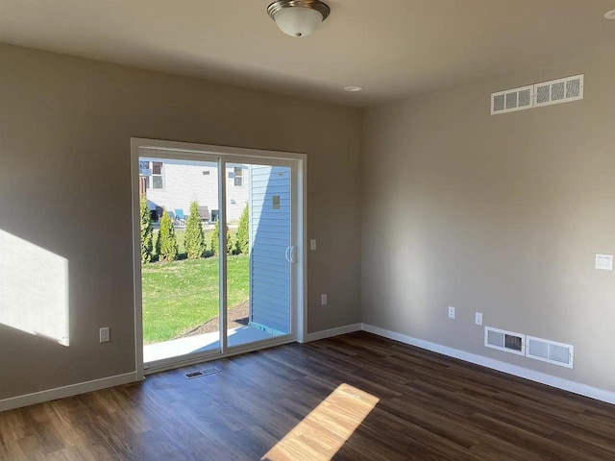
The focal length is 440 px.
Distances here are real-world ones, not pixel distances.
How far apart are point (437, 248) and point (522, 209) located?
38.6 inches

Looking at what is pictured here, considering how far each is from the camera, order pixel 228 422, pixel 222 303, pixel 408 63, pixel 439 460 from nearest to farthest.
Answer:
pixel 439 460
pixel 228 422
pixel 408 63
pixel 222 303

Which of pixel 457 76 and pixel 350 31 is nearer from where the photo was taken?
pixel 350 31

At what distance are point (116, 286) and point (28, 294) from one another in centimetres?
65

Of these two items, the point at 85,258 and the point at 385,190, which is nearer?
the point at 85,258

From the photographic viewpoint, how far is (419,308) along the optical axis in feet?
16.0

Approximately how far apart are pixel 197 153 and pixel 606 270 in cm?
363

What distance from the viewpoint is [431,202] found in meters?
4.71

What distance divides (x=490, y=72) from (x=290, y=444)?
138 inches

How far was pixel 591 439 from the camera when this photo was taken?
289cm

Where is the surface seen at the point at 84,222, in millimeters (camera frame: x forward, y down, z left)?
(3607, -67, 1836)

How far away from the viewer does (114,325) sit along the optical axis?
12.4 ft

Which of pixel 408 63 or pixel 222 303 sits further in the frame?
pixel 222 303

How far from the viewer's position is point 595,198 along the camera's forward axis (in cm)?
348

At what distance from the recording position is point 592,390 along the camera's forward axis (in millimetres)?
3525

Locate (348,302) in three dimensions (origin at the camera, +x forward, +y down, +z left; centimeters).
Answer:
(546, 89, -51)

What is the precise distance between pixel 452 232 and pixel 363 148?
5.28ft

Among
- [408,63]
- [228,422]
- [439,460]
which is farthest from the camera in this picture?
[408,63]

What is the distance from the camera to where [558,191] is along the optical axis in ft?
12.1

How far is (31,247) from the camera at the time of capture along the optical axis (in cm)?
339

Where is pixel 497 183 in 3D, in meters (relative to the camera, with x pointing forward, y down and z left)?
(4.12, -0.44, -1.78)

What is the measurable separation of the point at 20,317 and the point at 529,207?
4.29 metres

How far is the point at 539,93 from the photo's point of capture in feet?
12.5
